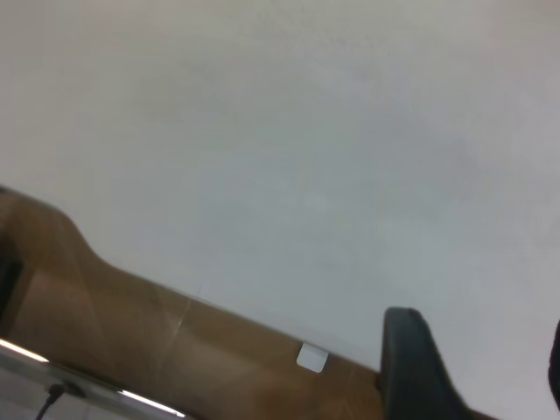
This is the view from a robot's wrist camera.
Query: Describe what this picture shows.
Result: A dark gripper is seen from above over a wide, plain whitish surface, with a brown floor visible beyond its edge.
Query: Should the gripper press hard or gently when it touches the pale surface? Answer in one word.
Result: Gently
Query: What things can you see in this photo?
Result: A large pale surface, a brown floor, a small white square object, dark gripper fingers, a shiny metal-looking strip and a dark cable.
Query: Calculate the distance from point (379, 182) to the wooden floor near (131, 332). (Unit: mm) Roughly is fine.
Result: I'd say 928 millimeters.
